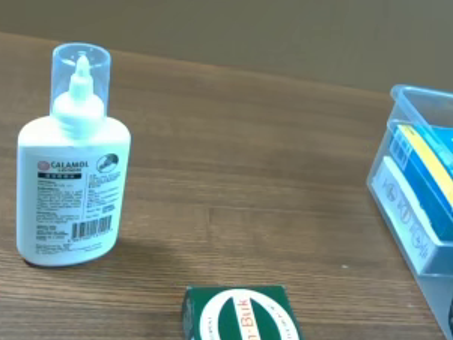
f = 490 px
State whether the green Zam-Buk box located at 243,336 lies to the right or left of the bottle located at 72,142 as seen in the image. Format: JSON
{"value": "right"}
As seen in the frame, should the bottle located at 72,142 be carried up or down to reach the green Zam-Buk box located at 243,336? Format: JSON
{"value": "down"}
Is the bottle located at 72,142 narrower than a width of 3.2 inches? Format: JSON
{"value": true}
